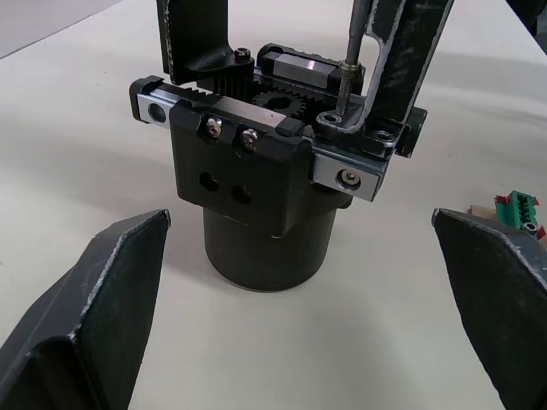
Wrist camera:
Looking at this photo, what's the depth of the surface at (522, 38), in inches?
15.1 in.
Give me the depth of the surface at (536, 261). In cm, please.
Its depth is about 6.9 cm.
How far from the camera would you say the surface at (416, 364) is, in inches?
Close to 4.8 in.
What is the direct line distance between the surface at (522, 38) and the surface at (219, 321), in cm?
42.1 cm or so.
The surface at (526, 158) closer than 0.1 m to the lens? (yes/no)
no
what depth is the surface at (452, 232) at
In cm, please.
Close to 9.2 cm.
